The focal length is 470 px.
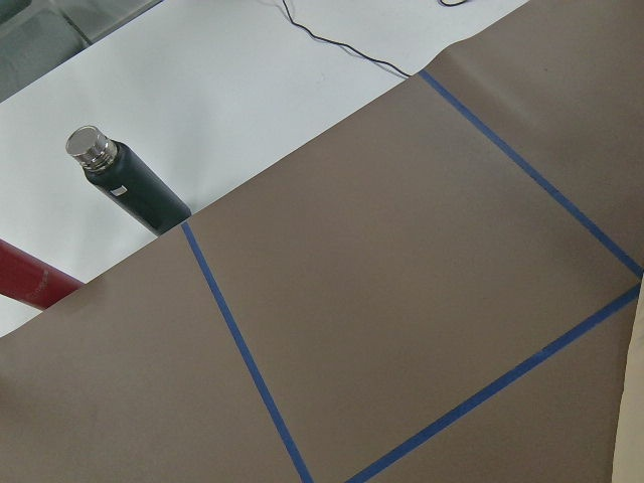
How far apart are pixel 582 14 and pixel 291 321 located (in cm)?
57.7

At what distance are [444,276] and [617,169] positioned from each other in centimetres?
23.4

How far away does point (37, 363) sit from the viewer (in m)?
0.619

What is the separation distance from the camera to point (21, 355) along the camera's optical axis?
63.0 centimetres

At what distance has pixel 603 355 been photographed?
0.459 m

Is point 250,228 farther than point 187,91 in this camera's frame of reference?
No

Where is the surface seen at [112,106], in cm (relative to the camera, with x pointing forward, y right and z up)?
(97.3, -43.7, 28.8)

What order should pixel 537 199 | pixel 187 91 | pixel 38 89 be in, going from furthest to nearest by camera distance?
pixel 38 89
pixel 187 91
pixel 537 199

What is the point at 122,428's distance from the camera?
55.1 centimetres

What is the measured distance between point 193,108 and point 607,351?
78.8cm

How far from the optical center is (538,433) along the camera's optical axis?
0.445 metres

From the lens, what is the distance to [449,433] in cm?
46.4

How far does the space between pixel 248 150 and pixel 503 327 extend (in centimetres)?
52.9

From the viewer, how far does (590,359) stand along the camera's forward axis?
0.460 meters

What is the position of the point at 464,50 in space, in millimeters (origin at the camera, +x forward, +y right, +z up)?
(667, 202, 276)

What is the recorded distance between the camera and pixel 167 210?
718 millimetres

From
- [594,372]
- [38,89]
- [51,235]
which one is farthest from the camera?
[38,89]

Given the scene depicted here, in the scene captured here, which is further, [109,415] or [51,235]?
[51,235]

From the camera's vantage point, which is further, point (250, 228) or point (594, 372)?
point (250, 228)

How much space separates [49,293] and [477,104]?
65.3 centimetres

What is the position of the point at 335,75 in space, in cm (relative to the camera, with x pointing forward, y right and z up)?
(85.2, 2.4, 30.6)

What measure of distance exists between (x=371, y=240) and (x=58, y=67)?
93.6 cm

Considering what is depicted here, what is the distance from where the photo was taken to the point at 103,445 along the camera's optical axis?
547 millimetres
